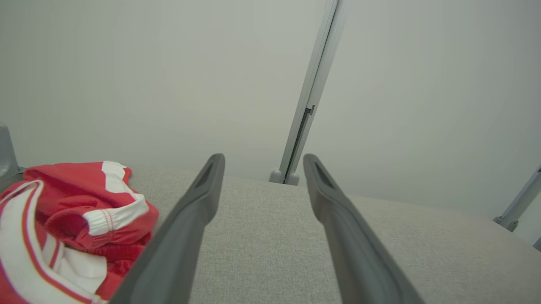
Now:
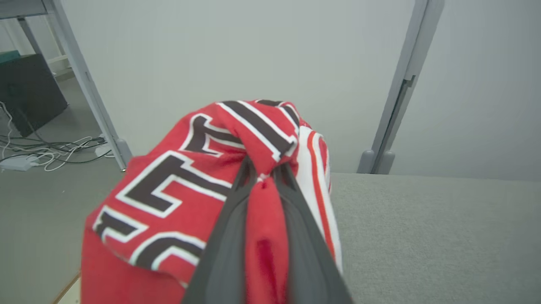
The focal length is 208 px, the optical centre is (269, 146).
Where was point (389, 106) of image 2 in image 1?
[294, 130]
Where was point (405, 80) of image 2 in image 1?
[307, 109]
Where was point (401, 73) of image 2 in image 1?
[303, 103]
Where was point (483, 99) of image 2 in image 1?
[367, 135]
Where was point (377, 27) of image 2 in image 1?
[284, 59]
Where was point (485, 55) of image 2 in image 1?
[366, 98]
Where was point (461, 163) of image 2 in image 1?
[353, 191]
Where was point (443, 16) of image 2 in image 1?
[335, 61]
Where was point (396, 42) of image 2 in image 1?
[300, 74]
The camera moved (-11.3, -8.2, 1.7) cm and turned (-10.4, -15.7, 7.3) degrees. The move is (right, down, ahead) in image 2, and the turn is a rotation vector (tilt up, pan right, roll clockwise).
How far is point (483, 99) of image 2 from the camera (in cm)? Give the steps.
In image 1: (367, 135)
Lens distortion: too large to triangulate
Estimated depth ≈ 59.1 cm
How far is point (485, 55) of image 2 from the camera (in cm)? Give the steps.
In image 1: (366, 98)
Lens distortion: too large to triangulate
Estimated depth ≈ 52.7 cm
